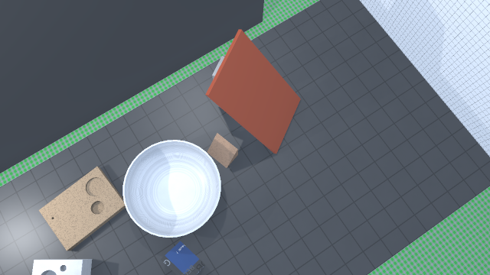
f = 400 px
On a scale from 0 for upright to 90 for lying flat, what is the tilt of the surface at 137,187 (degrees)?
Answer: approximately 43°
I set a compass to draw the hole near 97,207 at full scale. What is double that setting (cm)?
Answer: approximately 2.6cm
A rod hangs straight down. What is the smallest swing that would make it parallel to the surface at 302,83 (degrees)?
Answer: approximately 90°
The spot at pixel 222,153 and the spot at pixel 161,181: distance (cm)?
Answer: approximately 13.6cm
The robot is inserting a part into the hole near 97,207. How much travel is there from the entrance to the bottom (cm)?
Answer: approximately 1.0cm
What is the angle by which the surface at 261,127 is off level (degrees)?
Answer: approximately 54°
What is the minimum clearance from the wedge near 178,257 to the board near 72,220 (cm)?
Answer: approximately 12.6cm
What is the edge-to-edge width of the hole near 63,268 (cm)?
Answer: approximately 1.2cm
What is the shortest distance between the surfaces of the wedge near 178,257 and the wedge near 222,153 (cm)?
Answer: approximately 17.0cm
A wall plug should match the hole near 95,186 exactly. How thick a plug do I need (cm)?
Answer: approximately 3.8cm
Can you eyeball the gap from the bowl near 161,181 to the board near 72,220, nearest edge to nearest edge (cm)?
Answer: approximately 2.1cm
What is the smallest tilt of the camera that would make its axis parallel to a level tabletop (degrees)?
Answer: approximately 75°
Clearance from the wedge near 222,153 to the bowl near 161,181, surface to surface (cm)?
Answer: approximately 3.2cm
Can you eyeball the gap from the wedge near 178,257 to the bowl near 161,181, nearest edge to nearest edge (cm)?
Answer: approximately 3.1cm
